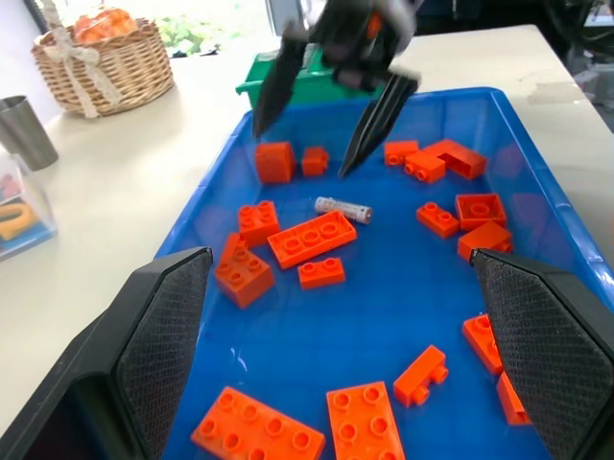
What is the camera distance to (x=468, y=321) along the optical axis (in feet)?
0.69

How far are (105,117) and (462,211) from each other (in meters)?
0.56

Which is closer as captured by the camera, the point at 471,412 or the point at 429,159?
the point at 471,412

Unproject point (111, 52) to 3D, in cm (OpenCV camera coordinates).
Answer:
(-28.4, -26.9, 54.4)

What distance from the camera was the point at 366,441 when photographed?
0.17 m

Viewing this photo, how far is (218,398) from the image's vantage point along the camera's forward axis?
0.696ft

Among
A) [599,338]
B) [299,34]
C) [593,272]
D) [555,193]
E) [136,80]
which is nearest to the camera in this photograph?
[599,338]

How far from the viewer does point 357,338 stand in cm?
22.5

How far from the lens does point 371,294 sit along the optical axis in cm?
24.8

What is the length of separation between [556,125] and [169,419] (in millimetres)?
438

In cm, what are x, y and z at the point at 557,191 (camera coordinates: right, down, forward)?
(14.7, -2.6, 21.6)

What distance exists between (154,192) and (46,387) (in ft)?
1.22

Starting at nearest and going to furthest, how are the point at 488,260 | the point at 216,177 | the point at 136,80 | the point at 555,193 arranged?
the point at 488,260, the point at 555,193, the point at 216,177, the point at 136,80

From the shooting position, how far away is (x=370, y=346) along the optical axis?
22.0cm

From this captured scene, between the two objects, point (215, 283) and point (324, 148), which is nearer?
point (215, 283)

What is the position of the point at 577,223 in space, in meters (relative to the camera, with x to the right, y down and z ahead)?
(0.143, -0.006, 0.194)

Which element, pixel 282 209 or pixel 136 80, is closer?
pixel 282 209

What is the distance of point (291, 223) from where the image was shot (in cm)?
31.6

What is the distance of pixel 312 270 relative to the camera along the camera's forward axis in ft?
0.84

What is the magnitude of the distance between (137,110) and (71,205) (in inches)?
9.43

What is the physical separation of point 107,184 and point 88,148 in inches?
4.72

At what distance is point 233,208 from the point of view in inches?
12.20

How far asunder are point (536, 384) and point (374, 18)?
22.4 cm
